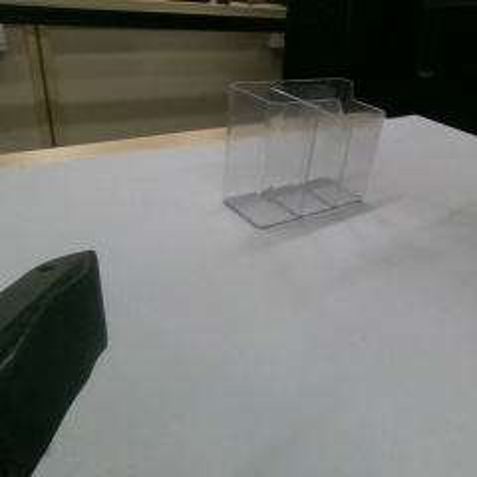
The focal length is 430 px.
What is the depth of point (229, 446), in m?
0.18
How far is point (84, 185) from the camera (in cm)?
37.8
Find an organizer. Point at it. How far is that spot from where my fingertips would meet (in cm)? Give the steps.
Where the fingertips would meet: at (299, 267), depth ≈ 11.4 cm
Organizer: at (301, 130), depth ≈ 31.7 cm
Forward = object depth - fingertip depth = 31.7 - 11.4 = 20.3 cm
Right of the fingertips ≈ 1.8 cm
Down from the fingertips ≈ -8.8 cm
Straight-line distance = √(forward² + right² + down²) = √(20.3² + 1.8² + (-8.8)²) = 22.2 cm
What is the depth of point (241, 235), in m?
0.34
